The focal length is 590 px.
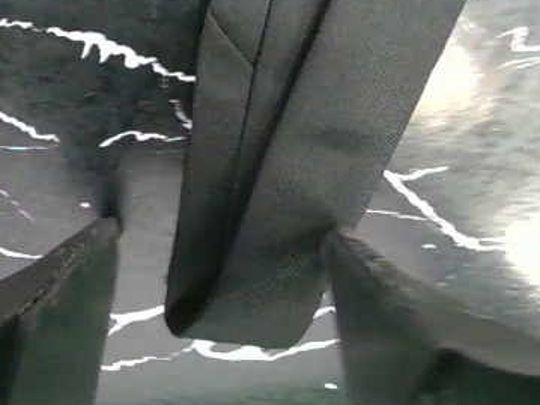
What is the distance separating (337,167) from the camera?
0.145 metres

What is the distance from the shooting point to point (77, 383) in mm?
110

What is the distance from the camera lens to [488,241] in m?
0.168

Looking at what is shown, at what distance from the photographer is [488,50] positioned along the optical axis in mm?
136

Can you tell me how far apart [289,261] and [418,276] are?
0.132 feet

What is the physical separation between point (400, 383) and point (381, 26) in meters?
0.075

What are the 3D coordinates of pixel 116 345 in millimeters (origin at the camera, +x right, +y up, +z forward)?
(-46, -42, 174)

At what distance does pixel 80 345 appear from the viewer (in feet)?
0.365

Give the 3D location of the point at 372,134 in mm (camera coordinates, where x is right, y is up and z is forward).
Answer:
(24, 16, 141)

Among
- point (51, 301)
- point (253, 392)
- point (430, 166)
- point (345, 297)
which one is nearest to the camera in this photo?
point (51, 301)

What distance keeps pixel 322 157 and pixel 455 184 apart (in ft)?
0.126

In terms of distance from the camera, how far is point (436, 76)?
0.138 metres

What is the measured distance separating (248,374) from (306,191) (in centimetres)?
7.1

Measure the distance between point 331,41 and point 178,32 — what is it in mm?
34

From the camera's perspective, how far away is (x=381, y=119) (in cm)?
13.9

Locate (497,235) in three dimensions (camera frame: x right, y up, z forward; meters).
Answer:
(0.063, -0.009, 0.167)

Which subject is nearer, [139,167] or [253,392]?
[139,167]

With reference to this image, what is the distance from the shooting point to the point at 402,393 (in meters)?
0.092

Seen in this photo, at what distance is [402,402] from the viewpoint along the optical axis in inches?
3.61

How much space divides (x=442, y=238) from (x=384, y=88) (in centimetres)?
5.2

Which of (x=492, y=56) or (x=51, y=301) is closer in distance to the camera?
(x=51, y=301)

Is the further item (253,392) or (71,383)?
(253,392)

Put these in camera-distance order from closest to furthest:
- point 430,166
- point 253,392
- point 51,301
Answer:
point 51,301 → point 430,166 → point 253,392
